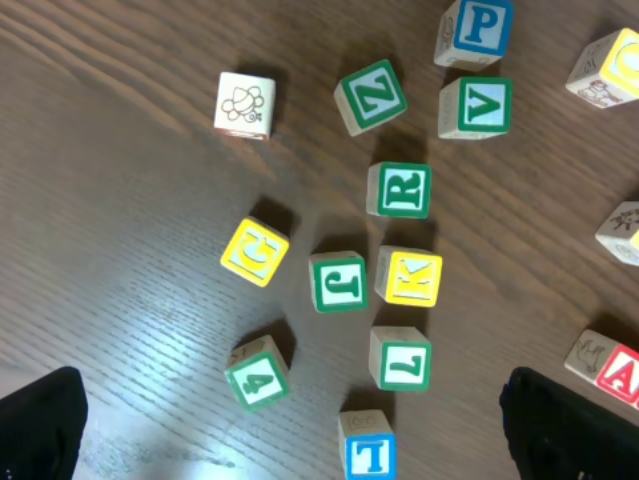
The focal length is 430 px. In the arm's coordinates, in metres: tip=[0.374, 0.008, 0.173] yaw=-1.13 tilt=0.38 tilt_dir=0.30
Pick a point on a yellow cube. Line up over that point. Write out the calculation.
Yellow cube: at (256, 248)
Where the gripper would land: (273, 278)
Offset right in the picture ≈ -0.009 m
Offset up in the picture ≈ 0.018 m
Picture right, in the arm's axes = (cos(yaw), sin(yaw)) = (cos(-1.13), sin(-1.13)) = (0.427, -0.904)
Picture up, in the arm's axes = (-sin(yaw), cos(yaw)) = (0.904, 0.427)
Move = offset right * picture right + offset up * picture up = -0.009 * (0.427, -0.904) + 0.018 * (0.904, 0.427) = (0.012, 0.016) m
Goal = tip + move = (0.374, 0.008) + (0.012, 0.016) = (0.386, 0.024) m
Length of the move = sqrt(0.012^2 + 0.016^2) = 0.02000 m
Already lined up (within 0.02 m)? 0.02000 >= 0.02, so no
